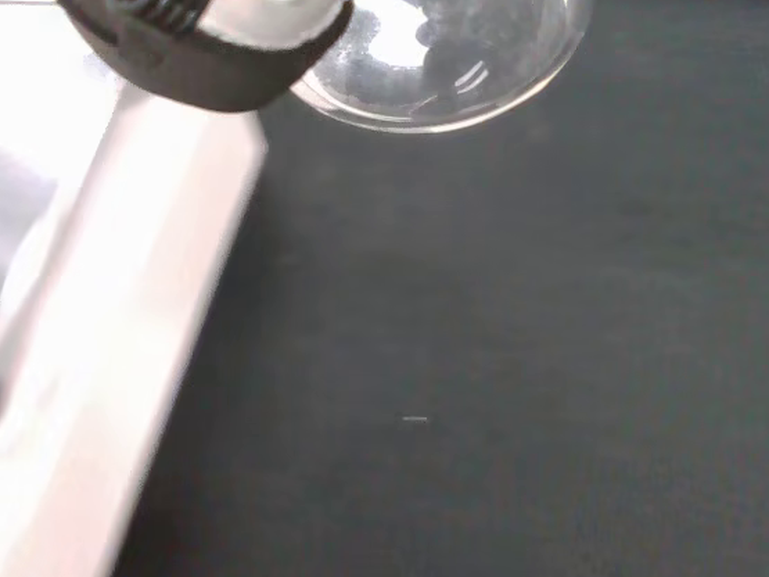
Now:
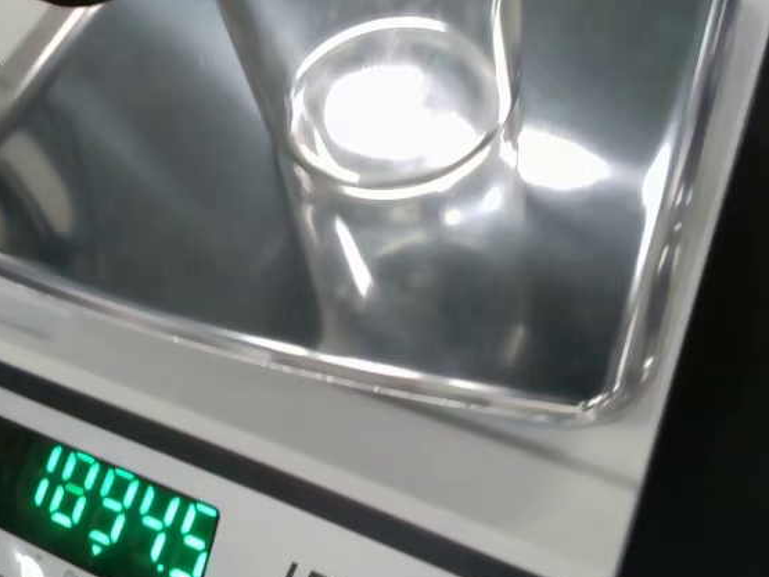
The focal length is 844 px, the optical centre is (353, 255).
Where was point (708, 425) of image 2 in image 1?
[186, 439]
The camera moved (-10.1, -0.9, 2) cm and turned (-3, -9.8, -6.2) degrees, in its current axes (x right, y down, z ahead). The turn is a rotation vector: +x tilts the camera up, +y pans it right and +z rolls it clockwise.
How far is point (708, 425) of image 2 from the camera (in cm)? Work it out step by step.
Same point in image 1: (186, 439)
Lens distortion: small
With the camera's turn undone = (186, 439) rotated by (3, 9.8, 6.2) degrees = (317, 379)
Shift in x = 317 - 708 = -391 px
Pixels from centre = 317 - 353 = -36 px
Depth = (focal length * move right - pixels from centre * move ahead) / shift = (844 * (-10.1) - (-36) * 2) / (-391) = (-8524.4 - (-72)) / (-391) = -8452.4 / (-391) = 21.6 cm
